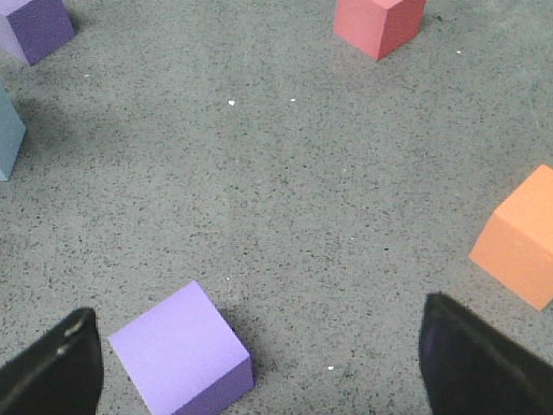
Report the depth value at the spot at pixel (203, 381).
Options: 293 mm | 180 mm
293 mm
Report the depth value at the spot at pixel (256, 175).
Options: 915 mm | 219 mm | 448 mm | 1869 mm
448 mm
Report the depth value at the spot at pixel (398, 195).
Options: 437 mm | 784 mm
437 mm
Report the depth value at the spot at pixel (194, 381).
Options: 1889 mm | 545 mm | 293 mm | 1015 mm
293 mm
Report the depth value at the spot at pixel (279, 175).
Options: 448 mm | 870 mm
448 mm
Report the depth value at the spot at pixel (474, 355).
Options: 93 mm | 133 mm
93 mm
